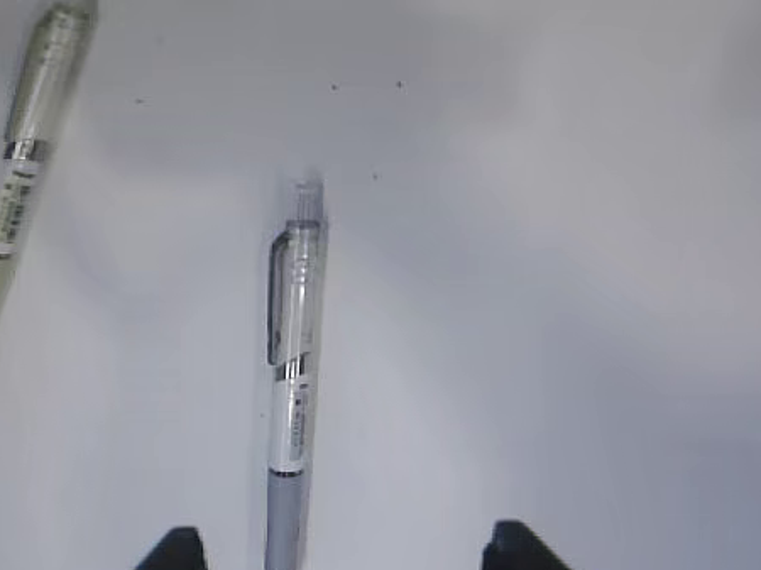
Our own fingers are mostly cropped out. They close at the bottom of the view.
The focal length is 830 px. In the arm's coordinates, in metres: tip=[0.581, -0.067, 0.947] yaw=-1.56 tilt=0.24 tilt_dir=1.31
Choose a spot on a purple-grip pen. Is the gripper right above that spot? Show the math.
Purple-grip pen: at (288, 398)
Where the gripper would land: (441, 286)
Offset right in the picture ≈ -0.048 m
Offset up in the picture ≈ -0.039 m
Picture right, in the arm's axes = (cos(yaw), sin(yaw)) = (cos(-1.56), sin(-1.56)) = (0.011, -1.000)
Picture up, in the arm's axes = (-sin(yaw), cos(yaw)) = (1.000, 0.011)
Move = offset right × picture right + offset up × picture up = -0.048 × (0.011, -1.000) + (-0.039) × (1.000, 0.011) = (-0.040, 0.048) m
Target = tip + move = (0.581, -0.067) + (-0.040, 0.048) = (0.541, -0.019) m
Distance to move = √((-0.040)² + 0.048²) = 0.062 m
Lined up (within 0.02 m)? 0.062 ≥ 0.02, so no
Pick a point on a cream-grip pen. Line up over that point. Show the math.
Cream-grip pen: at (9, 203)
Where the gripper would land: (441, 286)
Offset right in the picture ≈ -0.147 m
Offset up in the picture ≈ 0.021 m
Picture right, in the arm's axes = (cos(yaw), sin(yaw)) = (cos(-1.56), sin(-1.56)) = (0.011, -1.000)
Picture up, in the arm's axes = (-sin(yaw), cos(yaw)) = (1.000, 0.011)
Move = offset right × picture right + offset up × picture up = -0.147 × (0.011, -1.000) + 0.021 × (1.000, 0.011) = (0.019, 0.147) m
Target = tip + move = (0.581, -0.067) + (0.019, 0.147) = (0.600, 0.080) m
Distance to move = √(0.019² + 0.147²) = 0.148 m
Lined up before the move (within 0.02 m)? 0.148 ≥ 0.02, so no
